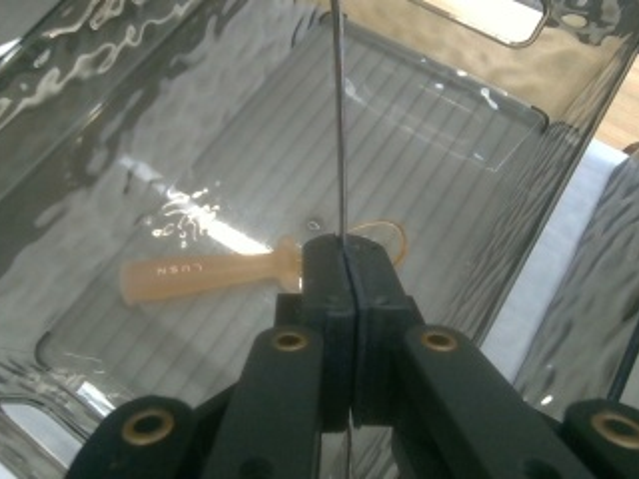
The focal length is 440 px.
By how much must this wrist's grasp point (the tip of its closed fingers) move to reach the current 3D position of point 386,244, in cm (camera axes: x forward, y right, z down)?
(10.2, 2.9, -0.4)

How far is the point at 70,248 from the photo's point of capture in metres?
0.18

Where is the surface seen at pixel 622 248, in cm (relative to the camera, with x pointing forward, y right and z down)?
(17.2, 11.7, 0.3)

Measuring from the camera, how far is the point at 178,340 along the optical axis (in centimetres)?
19.7

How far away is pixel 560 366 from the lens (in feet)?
0.54

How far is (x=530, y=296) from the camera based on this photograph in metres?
0.21

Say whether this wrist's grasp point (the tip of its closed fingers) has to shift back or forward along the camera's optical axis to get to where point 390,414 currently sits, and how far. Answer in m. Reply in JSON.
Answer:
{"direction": "back", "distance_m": 0.034}

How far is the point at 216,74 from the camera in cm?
20.7

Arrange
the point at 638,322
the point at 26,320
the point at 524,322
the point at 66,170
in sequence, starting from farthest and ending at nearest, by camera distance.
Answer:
the point at 524,322
the point at 26,320
the point at 66,170
the point at 638,322

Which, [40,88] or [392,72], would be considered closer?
[40,88]

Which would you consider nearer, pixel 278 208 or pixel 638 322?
pixel 638 322

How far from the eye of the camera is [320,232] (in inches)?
8.53

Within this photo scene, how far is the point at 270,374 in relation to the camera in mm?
61

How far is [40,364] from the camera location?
0.631ft

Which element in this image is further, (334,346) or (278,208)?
(278,208)

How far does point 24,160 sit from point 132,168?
0.153ft

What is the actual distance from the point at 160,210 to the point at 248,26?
101 millimetres

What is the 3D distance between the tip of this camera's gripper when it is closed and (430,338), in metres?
0.04

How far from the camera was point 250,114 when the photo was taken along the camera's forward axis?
0.24 metres

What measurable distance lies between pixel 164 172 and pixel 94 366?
9.6 cm

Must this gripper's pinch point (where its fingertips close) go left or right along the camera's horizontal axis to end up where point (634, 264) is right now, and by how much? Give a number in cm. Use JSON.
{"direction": "right", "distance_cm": 10.5}

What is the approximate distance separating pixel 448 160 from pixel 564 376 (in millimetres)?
120

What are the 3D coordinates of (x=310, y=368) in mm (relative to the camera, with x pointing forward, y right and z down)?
(63, -1, 19)

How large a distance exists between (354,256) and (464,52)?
0.657ft

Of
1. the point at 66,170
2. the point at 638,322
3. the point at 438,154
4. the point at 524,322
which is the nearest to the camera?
the point at 638,322

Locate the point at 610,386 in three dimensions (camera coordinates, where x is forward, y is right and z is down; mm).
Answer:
(126, 83, 42)

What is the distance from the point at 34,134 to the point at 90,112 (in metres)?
0.05
